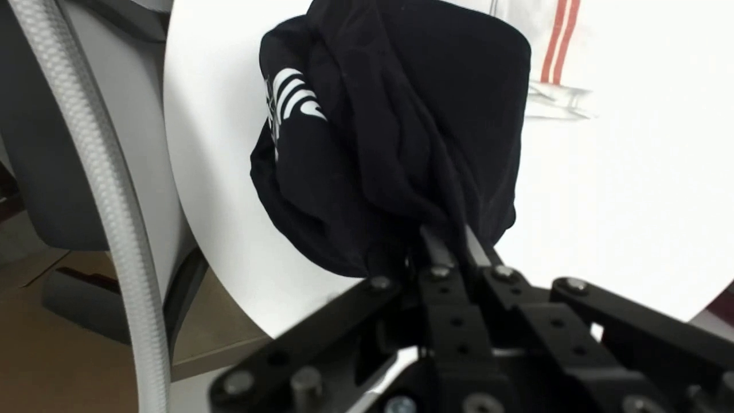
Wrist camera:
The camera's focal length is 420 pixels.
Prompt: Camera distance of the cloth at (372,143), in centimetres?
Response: 14.7 cm

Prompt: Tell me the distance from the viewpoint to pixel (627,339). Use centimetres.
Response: 10.8 cm

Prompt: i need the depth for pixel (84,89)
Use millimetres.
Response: 212 mm

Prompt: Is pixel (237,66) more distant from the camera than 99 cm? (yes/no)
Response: no

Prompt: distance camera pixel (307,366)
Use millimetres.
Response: 89 mm

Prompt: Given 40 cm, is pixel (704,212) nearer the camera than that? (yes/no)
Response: no

